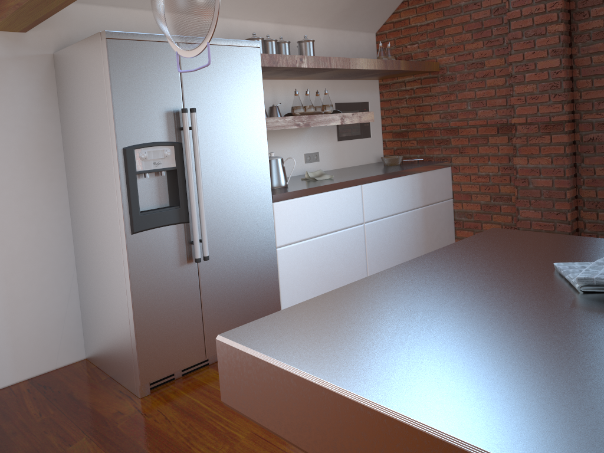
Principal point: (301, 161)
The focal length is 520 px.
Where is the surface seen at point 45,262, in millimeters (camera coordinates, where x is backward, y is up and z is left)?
(-2891, -562, 1428)

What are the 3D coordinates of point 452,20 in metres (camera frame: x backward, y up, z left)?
(-4.29, 1.16, -1.25)

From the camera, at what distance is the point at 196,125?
8.70 ft

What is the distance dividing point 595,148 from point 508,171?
0.64m

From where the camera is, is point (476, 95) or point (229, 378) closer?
point (229, 378)

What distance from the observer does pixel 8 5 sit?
93.6 inches

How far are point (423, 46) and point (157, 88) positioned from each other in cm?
270

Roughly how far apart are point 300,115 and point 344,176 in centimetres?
58

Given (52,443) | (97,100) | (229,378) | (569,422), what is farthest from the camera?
(97,100)

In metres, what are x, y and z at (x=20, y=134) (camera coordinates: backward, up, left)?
(-2.81, 0.15, 1.52)

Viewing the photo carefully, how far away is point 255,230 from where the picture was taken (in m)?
2.98

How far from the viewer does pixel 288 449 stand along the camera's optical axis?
2.04 meters

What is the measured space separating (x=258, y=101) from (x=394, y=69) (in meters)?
1.42

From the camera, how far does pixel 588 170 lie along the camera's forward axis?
11.9 ft

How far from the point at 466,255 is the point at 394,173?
258 centimetres

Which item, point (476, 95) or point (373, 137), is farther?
point (373, 137)

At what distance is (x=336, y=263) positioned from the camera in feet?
11.3

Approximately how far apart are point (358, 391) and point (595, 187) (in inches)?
139

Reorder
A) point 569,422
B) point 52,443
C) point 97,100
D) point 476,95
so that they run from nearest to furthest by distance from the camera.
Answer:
1. point 569,422
2. point 52,443
3. point 97,100
4. point 476,95

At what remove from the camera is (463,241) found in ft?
4.83

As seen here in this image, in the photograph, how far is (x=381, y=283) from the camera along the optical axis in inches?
45.3

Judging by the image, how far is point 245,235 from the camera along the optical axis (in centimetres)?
294

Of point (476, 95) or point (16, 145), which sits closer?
point (16, 145)
